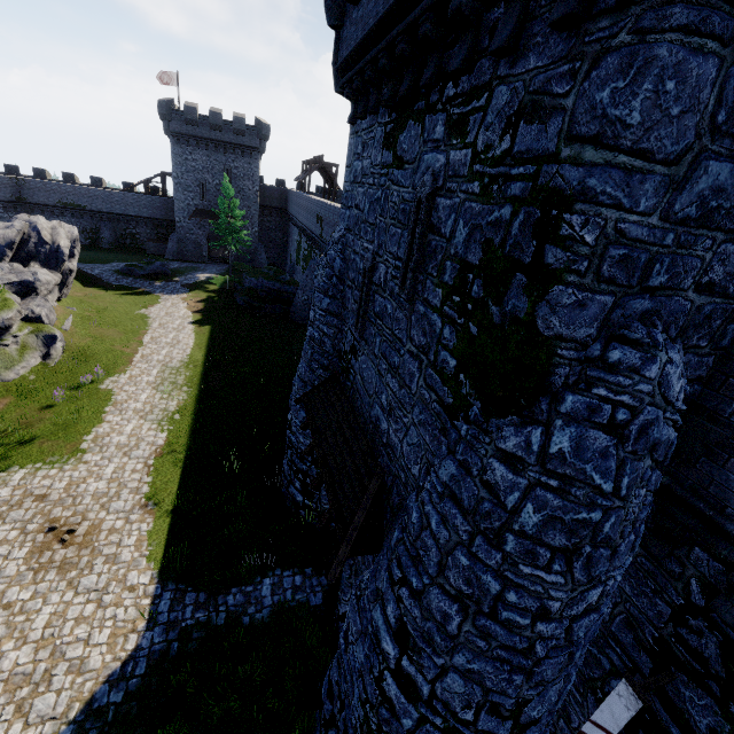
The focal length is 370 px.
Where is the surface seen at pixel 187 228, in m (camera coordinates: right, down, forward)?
(-22.74, -17.51, 46.50)

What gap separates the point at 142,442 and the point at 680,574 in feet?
57.6

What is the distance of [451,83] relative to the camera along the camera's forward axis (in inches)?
214

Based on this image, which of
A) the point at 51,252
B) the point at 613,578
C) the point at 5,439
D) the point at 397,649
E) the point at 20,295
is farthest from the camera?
the point at 51,252

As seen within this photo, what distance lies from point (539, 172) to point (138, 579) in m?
13.6

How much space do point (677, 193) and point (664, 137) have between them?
1.79 ft

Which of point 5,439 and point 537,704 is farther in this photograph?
point 5,439

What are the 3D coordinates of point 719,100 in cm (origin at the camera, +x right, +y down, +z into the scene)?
(288, -218, 300)

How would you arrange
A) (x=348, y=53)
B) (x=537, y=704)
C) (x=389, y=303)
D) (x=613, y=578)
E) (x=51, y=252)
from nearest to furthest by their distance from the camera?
(x=613, y=578), (x=537, y=704), (x=389, y=303), (x=348, y=53), (x=51, y=252)

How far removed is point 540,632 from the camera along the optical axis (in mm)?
4484

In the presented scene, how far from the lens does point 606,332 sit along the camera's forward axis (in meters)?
3.82

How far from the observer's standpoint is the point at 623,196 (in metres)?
3.22

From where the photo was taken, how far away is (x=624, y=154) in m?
3.09

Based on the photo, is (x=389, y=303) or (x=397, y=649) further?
(x=389, y=303)

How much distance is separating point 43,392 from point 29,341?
11.2 feet

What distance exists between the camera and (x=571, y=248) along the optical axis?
3.50 metres

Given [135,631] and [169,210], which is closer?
[135,631]

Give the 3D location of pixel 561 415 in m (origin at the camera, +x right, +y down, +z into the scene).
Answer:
(2.07, 0.52, 3.91)

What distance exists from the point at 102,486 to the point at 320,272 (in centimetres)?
1104

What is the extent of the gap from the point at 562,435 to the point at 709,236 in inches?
95.3

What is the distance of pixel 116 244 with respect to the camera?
4744 centimetres

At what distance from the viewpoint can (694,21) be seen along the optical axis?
8.91 ft

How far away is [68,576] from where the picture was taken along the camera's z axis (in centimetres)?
1038
